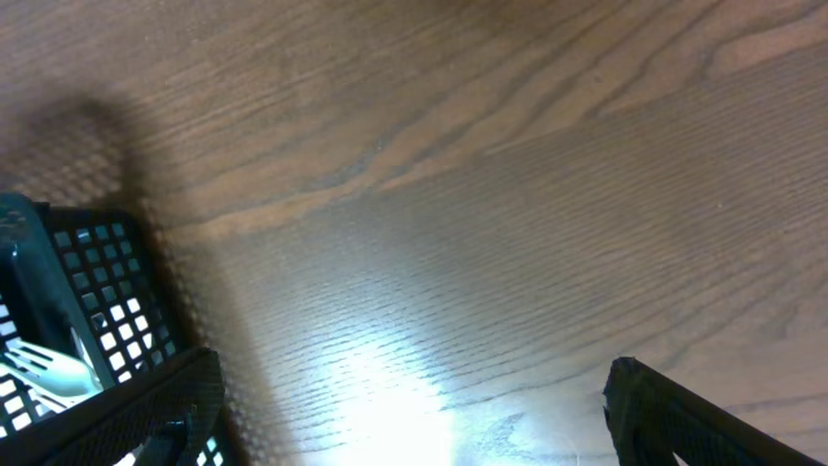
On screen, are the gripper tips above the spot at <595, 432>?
yes
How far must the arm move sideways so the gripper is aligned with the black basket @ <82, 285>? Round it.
left 18cm
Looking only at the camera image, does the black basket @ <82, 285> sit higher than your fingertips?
yes
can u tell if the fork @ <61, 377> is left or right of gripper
left
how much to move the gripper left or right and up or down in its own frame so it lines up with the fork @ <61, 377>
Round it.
left 24cm, down 14cm
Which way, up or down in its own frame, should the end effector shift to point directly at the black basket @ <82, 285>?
down
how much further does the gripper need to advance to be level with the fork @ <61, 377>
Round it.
14cm
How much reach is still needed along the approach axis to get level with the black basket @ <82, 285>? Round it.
12cm
